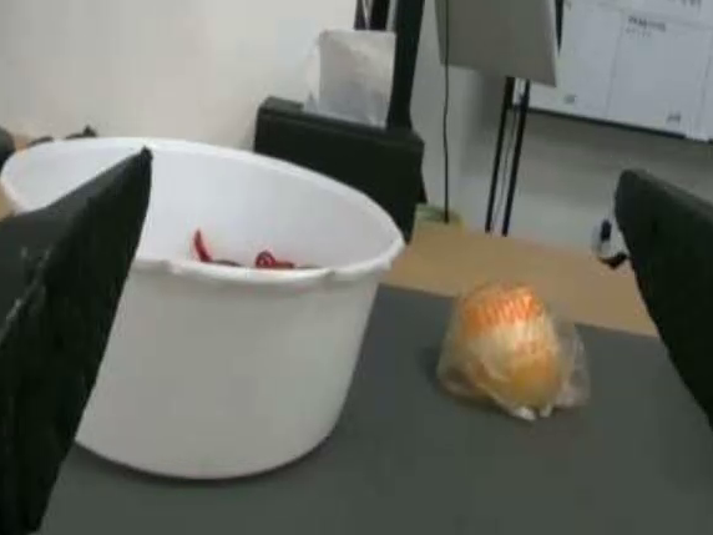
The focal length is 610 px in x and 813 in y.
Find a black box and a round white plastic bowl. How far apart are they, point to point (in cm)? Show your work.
Black box: at (374, 160), depth ≈ 71.9 cm
Round white plastic bowl: at (229, 363), depth ≈ 28.6 cm
Offset across the image ≈ 12.9 cm
Depth offset = 71.9 − 28.6 = 43.3 cm
Total distance = √(offset across the image² + depth offset²) = √(12.9² + 43.3²) = 45.2 cm
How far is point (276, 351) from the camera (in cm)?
29.2
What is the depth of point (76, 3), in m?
0.811
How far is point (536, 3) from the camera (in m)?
1.789
